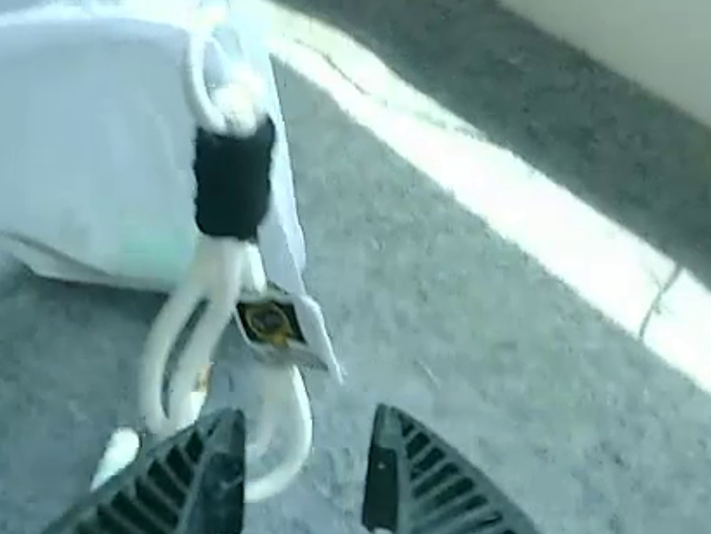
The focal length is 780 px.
distance from camera to the surface at (2, 520): 276 mm
the surface at (479, 66) distance from lens: 449 mm
depth of the surface at (488, 153): 410 mm
